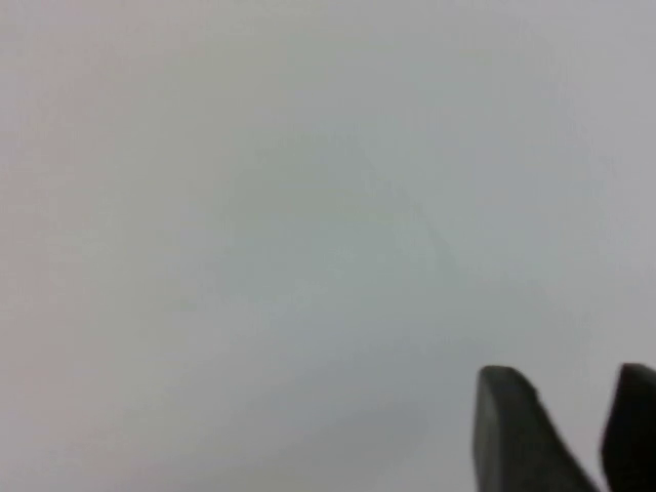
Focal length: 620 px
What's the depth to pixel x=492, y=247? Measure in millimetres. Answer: Approximately 331 millimetres
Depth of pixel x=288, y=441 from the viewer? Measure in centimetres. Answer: Approximately 33.2 centimetres
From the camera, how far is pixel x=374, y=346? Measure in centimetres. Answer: Approximately 33.1 centimetres
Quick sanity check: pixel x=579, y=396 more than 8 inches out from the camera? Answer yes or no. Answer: Yes
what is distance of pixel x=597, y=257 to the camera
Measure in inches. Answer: Approximately 14.6 inches
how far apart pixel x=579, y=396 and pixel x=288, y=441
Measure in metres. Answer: Approximately 0.211 metres
